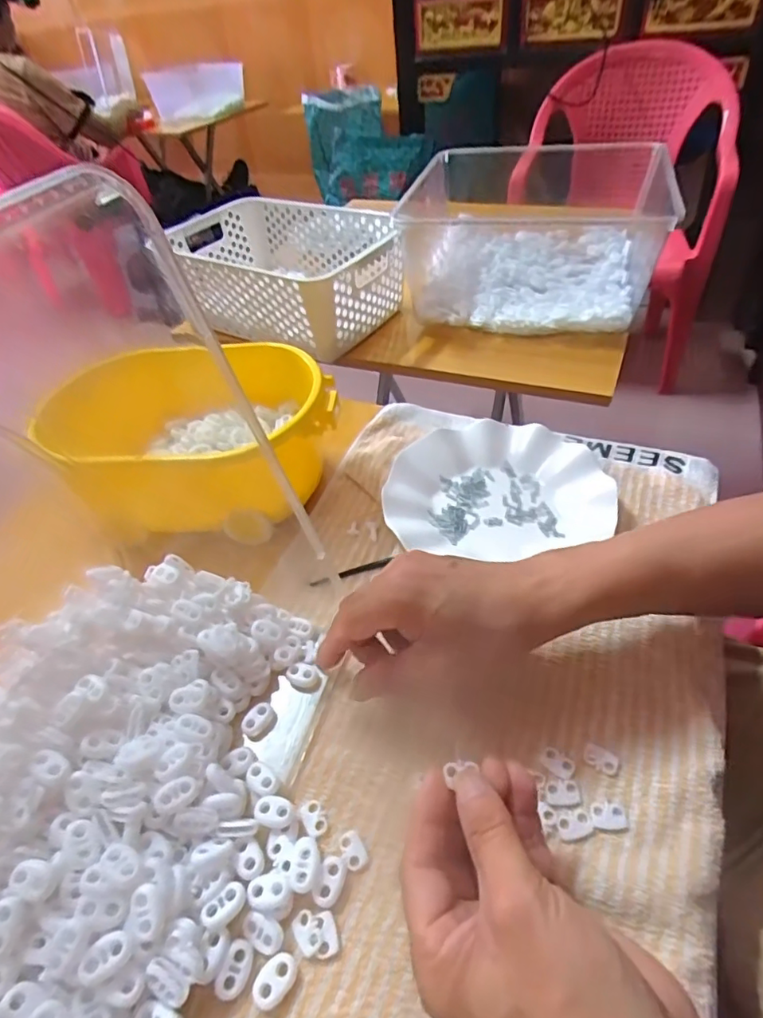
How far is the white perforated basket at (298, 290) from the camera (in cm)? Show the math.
Opposite edges: (167, 239), (403, 271)
Actual span ≈ 31.8 cm
Apparent span = sqrt((403 - 167)^2 + (271 - 239)^2) = 238 px
Focal length ≈ 540 px
Depth = focal length * actual span / apparent span = 540 * 31.8 / 238 = 72.2 cm
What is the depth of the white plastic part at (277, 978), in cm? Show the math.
Opposite edges: (293, 956), (256, 1007)
Actual span ≈ 3.0 cm
Apparent span = sqrt((293 - 256)^2 + (1007 - 956)^2) = 63 px
Depth = focal length * actual span / apparent span = 540 * 3.0 / 63 = 25.7 cm
